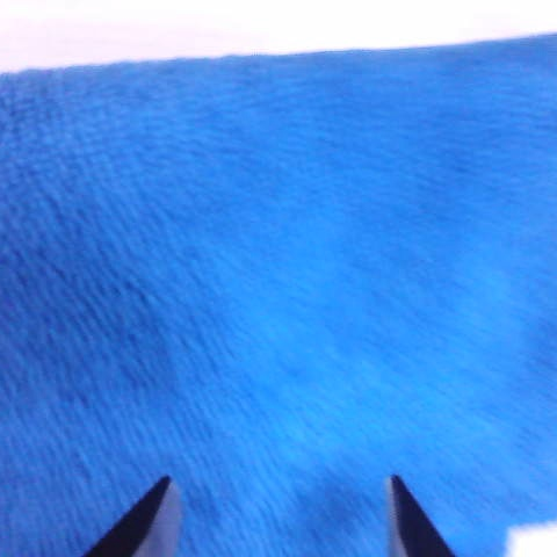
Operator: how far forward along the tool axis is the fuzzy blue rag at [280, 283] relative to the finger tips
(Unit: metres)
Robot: 0.036 metres
